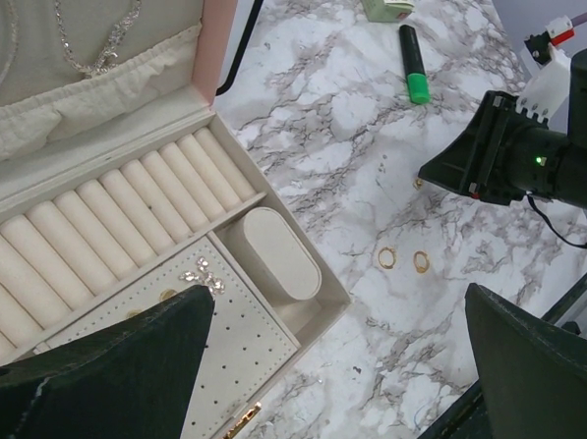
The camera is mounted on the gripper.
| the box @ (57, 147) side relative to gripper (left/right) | left |
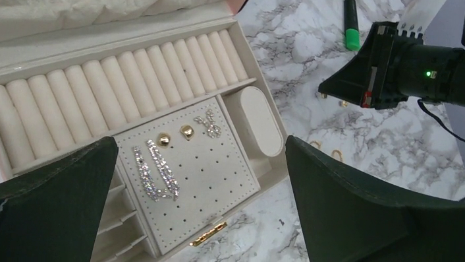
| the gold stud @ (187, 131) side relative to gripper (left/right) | left |
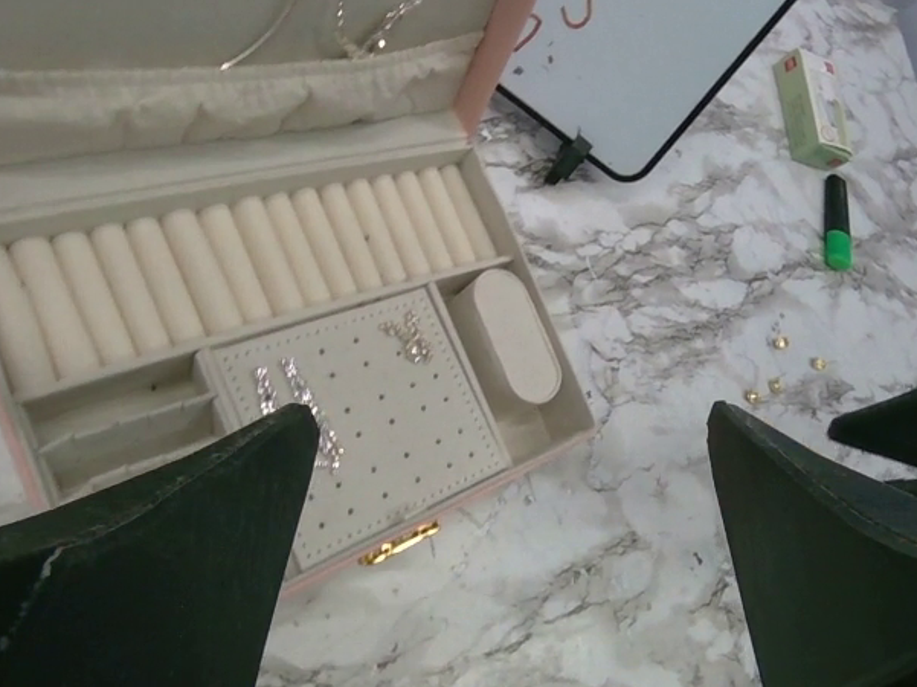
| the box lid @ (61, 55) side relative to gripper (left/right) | left |
